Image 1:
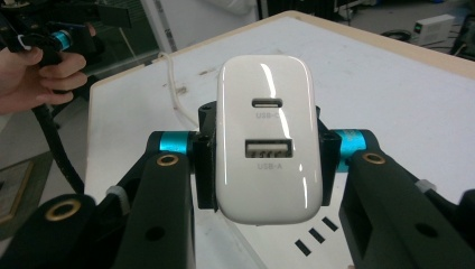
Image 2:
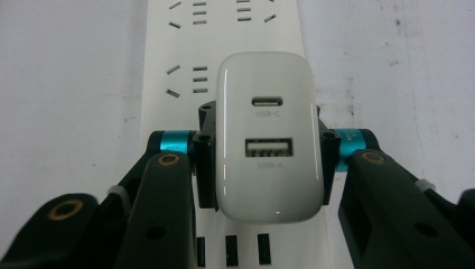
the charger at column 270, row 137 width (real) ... 1.3 in.
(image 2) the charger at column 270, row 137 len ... 2.2 in.
